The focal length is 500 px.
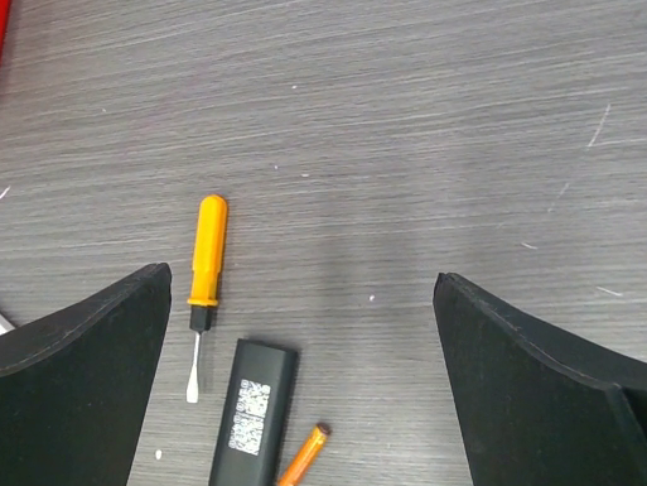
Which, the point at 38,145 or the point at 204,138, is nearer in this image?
the point at 204,138

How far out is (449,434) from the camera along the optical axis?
28.4 centimetres

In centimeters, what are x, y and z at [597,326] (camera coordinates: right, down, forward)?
(14.9, 4.5, 27.4)

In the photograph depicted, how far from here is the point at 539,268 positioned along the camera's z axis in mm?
284

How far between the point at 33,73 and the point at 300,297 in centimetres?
29.7

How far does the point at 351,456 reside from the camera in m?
0.295

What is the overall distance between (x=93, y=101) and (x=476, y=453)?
1.225 feet

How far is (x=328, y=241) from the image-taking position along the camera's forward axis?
0.316m

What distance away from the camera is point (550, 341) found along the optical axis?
0.091 m

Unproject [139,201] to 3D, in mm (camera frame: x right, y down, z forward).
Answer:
(-134, -30, 354)

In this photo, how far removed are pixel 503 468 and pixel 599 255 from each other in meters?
0.218

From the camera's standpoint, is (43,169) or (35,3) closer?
(43,169)

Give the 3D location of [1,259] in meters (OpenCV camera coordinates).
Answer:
(-0.251, 0.013, 0.376)

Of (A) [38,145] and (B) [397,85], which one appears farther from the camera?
(A) [38,145]

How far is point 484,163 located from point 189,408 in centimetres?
24.3

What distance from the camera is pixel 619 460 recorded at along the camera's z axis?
0.208 ft

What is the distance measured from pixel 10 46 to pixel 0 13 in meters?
0.027

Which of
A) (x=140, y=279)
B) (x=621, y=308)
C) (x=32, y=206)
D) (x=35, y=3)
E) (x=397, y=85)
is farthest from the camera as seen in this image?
(x=35, y=3)

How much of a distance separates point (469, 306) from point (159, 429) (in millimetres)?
273

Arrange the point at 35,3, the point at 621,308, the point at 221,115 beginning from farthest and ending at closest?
the point at 35,3 > the point at 221,115 > the point at 621,308

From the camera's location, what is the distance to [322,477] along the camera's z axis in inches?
11.70

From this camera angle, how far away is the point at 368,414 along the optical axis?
29.6cm

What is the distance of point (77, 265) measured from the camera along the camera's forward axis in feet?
1.176
